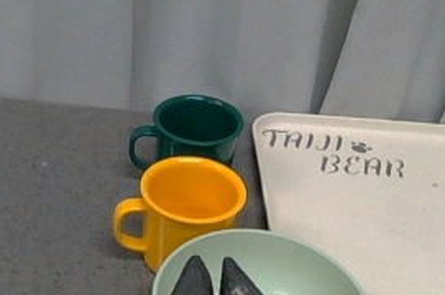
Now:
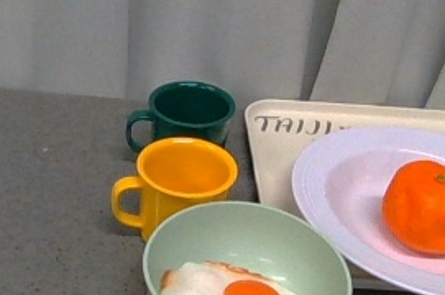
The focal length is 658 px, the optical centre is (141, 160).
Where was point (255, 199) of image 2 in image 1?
[264, 219]
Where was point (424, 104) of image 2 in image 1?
[439, 119]
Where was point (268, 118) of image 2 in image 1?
[277, 132]
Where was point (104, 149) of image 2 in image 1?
[106, 164]
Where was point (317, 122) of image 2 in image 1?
[328, 137]
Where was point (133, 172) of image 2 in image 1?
[137, 193]
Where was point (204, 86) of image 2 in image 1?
[211, 100]
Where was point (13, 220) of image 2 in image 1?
[10, 240]
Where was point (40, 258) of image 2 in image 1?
[37, 282]
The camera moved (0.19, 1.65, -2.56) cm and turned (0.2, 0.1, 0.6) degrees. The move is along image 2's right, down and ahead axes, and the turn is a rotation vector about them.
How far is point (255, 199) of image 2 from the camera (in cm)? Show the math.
In image 1: (264, 219)
Lens distortion: small
Corrected for the turn = (264, 219) rotated by (-0.2, -0.1, -0.6) degrees = (263, 220)
Parallax in y = 220 - 199 = 21 px
Pixels from centre = 220 - 160 = 60 px
Depth = (focal length × move down - pixels from centre × move ahead) / parallax = (658 × 1.65 - 60 × (-2.56)) / 21 = (1085.7 - (-153.6)) / 21 = 1239.3 / 21 = 59.0 cm
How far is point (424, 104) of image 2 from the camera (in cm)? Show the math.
In image 1: (439, 119)
Lens distortion: small
Corrected for the turn = (439, 119) rotated by (-0.2, -0.1, -0.6) degrees = (437, 118)
Parallax in y = 118 - 104 = 14 px
Pixels from centre = 118 - 160 = -42 px
Depth = (focal length × move down - pixels from centre × move ahead) / parallax = (658 × 1.65 - (-42) × (-2.56)) / 14 = (1085.7 - 107.52) / 14 = 978.18 / 14 = 69.9 cm
